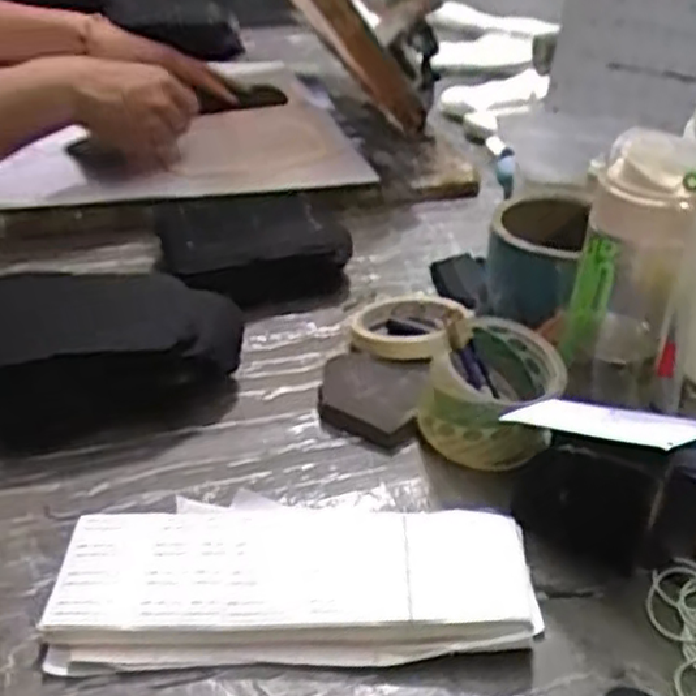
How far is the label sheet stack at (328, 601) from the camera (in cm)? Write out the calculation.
Edges: (46, 601), (533, 586)
Real size ≈ 28.0 cm
Size in pixels = √((533 - 46)² + (601 - 586)²) = 487 px
Focal length ≈ 890 px
Distance = focal length × real size / size in pixels = 890 × 28.0 / 487 = 51.2 cm
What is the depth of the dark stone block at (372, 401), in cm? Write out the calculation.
Edges: (318, 388), (416, 409)
Real size ≈ 7.3 cm
Size in pixels = √((416 - 318)² + (409 - 388)²) = 100 px
Distance = focal length × real size / size in pixels = 890 × 7.3 / 100 = 65.0 cm
